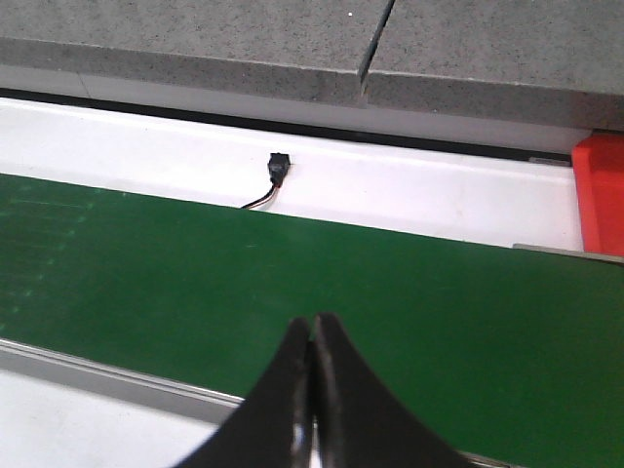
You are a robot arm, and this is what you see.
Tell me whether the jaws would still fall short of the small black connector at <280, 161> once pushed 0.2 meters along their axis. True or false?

true

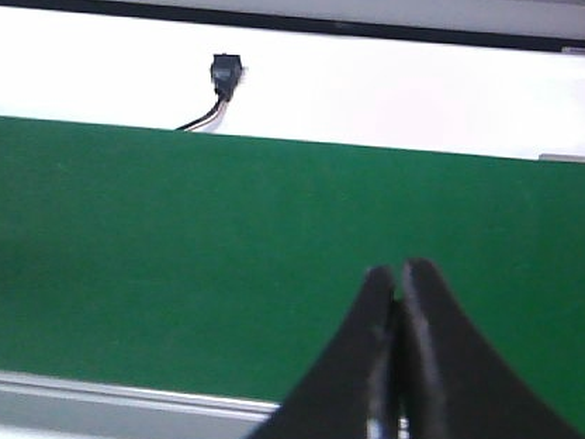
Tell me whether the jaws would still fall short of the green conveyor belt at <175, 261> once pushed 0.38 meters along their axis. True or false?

false

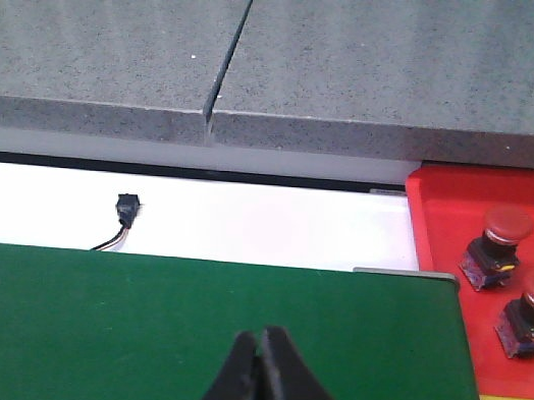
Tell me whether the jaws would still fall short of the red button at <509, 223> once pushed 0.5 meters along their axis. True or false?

false

